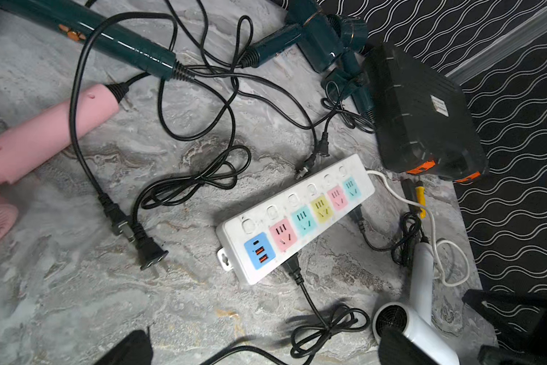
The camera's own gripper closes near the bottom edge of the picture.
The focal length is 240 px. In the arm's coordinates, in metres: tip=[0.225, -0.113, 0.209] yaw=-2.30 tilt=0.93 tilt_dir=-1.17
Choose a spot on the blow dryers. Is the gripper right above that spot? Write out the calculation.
Blow dryers: pixel (127, 47)
Where the gripper would land: (171, 315)
Gap right in the image ≈ -0.087 m
Gap up in the image ≈ 0.264 m
Image right, in the arm's axes = (cos(yaw), sin(yaw)) = (cos(-2.30), sin(-2.30)) = (-0.666, -0.746)
Image up, in the arm's axes = (-sin(yaw), cos(yaw)) = (0.746, -0.666)
Move = gap right · image right + gap up · image up = -0.087 · (-0.666, -0.746) + 0.264 · (0.746, -0.666) = (0.255, -0.111) m
Goal = tip + move = (0.225, -0.113) + (0.255, -0.111) = (0.480, -0.224) m
Length of the move = √(0.255² + (-0.111)²) = 0.278 m
Lined up (within 0.02 m)? 0.278 ≥ 0.02, so no
